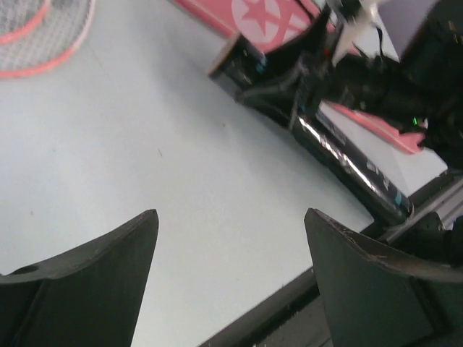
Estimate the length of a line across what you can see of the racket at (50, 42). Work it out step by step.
Physical size ≈ 4.9 cm
Edges: (36, 26), (65, 59)
Apparent size = √((65 - 36)² + (59 - 26)²) = 44 px
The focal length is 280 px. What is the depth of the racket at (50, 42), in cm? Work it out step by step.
Depth = focal length · physical size / apparent size = 280 · 4.9 / 44 = 31.2 cm
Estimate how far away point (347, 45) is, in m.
0.26
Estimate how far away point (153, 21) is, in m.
0.40
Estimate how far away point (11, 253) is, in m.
0.28
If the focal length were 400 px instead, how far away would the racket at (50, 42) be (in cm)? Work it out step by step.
Depth = focal length · physical size / apparent size = 400 · 4.9 / 44 = 44.5 cm
